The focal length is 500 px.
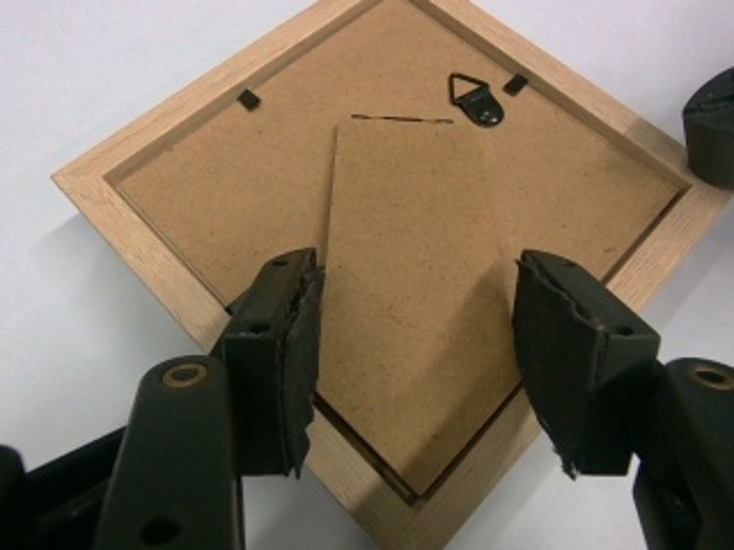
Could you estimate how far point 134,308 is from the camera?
141mm

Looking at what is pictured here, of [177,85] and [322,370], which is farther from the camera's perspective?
[177,85]

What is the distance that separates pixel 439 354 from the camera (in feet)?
0.314

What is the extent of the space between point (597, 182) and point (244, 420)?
0.339ft

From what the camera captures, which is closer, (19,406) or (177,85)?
(19,406)

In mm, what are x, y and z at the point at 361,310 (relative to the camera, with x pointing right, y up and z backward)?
(-1, -7, -98)

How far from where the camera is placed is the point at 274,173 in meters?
0.127

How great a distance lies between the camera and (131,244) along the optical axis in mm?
115

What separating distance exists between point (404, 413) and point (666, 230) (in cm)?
7.6

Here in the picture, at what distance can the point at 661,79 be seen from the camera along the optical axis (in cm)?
17.6

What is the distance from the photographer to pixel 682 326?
14.0cm

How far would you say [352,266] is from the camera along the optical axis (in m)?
0.101

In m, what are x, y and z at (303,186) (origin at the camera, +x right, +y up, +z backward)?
(-0.016, 0.022, -0.125)

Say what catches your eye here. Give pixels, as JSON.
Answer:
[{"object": "black hanger hook", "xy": [473, 97]}]

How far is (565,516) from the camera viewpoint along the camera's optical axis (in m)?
0.120

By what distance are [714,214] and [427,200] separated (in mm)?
71

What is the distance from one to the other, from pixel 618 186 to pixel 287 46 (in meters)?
0.096
